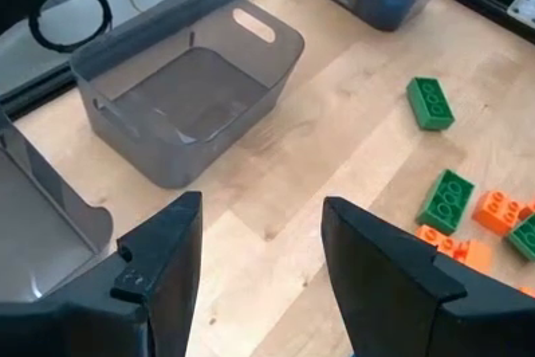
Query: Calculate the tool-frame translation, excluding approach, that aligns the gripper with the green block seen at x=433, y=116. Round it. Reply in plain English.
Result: In the tool frame, pointing the fingers straight at the green block seen at x=433, y=116 calls for a shift of 22 cm to the right and 8 cm down.
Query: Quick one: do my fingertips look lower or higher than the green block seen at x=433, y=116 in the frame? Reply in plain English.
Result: The fingertips are lower in the frame.
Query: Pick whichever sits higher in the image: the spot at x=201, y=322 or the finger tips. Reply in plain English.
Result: In the image, the finger tips appear higher than the spot at x=201, y=322.
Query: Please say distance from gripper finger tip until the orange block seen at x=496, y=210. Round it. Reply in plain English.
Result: Approximately 40 cm.
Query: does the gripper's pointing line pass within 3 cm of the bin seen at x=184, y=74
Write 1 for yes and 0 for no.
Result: 0
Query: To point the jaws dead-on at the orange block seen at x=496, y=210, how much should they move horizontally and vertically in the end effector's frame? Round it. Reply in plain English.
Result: Go 25 cm to the right and 14 cm down.
